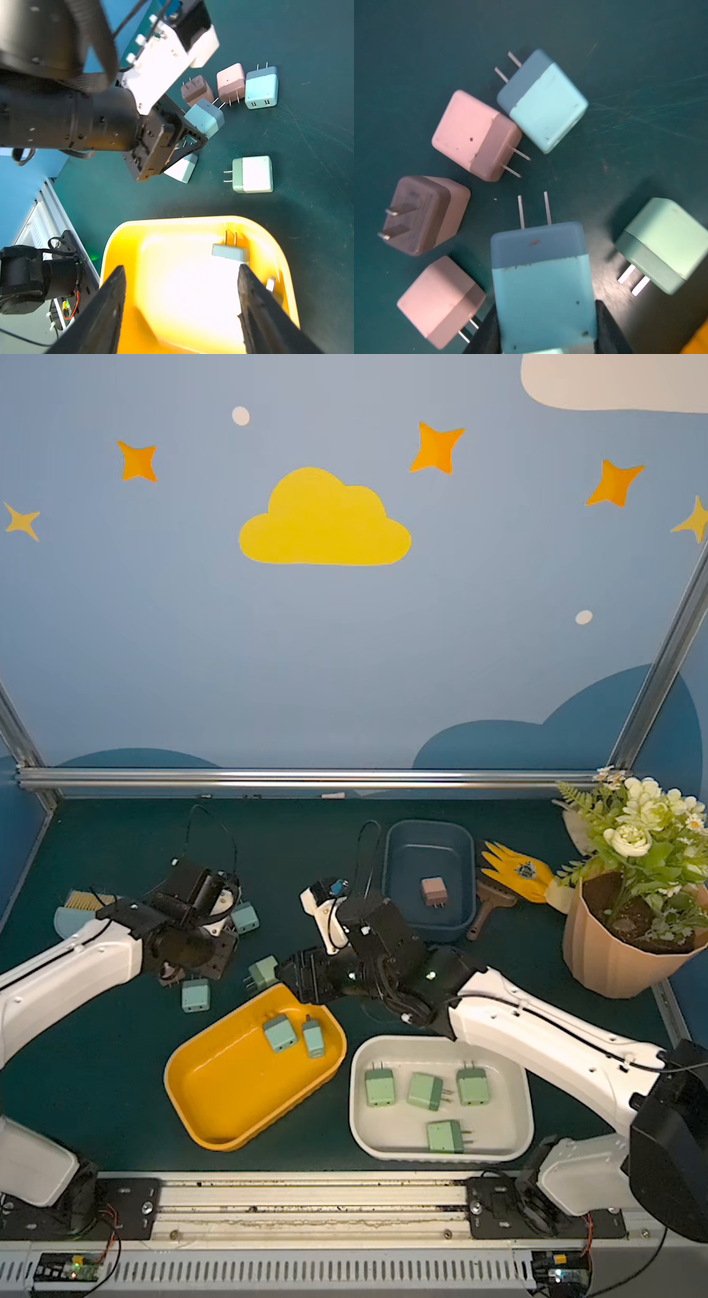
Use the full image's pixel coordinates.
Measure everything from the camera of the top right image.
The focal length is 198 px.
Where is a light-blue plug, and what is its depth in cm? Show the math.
Position in the image: (544, 101)
Edge pixels: (512, 119), (562, 70)
Apparent span = √((562 - 512)² + (119 - 70)²) = 70 px
Physical span ≈ 4.1 cm
Distance = focal length × physical span / apparent span = 198 × 4.1 / 70 = 11.6 cm
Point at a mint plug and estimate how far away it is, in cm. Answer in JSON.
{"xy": [667, 245], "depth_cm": 12.4}
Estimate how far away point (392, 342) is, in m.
0.169
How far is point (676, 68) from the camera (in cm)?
13.8
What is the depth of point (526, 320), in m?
0.074
